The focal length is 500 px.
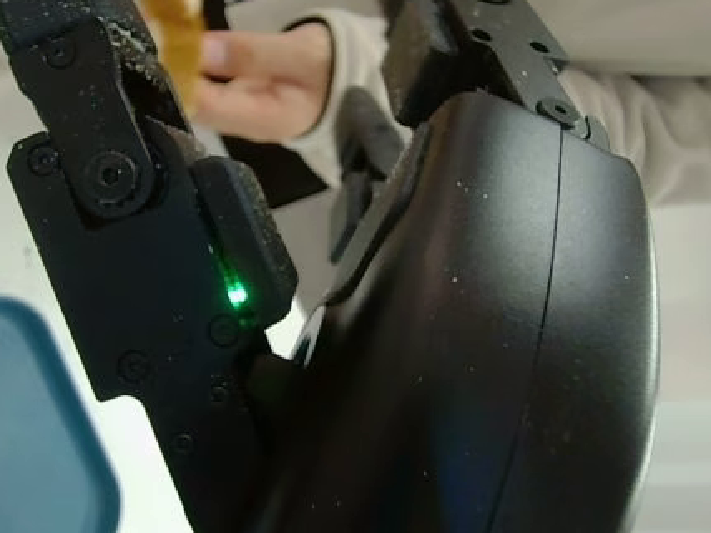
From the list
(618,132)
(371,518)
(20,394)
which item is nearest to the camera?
(371,518)

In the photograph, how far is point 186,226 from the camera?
0.07 meters

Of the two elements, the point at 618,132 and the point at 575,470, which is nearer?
the point at 575,470

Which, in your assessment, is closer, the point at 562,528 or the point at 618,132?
the point at 562,528

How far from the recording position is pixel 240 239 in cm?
7.2

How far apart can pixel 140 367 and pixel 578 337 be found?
2.28 inches

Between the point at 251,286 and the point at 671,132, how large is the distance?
1.443 feet

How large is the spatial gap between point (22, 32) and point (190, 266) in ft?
0.14

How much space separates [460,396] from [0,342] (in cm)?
28.7

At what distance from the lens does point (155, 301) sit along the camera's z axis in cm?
6.9

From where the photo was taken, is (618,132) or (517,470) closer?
(517,470)

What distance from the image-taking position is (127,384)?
0.07 meters

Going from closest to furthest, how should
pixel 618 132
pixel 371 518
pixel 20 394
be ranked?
pixel 371 518, pixel 20 394, pixel 618 132

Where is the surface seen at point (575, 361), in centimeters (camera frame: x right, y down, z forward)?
(2.6, 1.1, 6.6)

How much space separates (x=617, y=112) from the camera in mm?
402

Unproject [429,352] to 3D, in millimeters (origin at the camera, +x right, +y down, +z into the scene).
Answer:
(8, 10, 61)

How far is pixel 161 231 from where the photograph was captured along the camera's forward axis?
0.07 m

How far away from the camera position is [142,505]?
1.073ft

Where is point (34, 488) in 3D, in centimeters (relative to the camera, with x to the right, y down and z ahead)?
(-17.2, 11.9, 26.4)

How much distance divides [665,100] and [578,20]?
3.76 inches

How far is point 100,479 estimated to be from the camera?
29.7 cm

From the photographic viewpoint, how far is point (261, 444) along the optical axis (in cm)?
7.0

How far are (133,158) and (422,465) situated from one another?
5.4cm
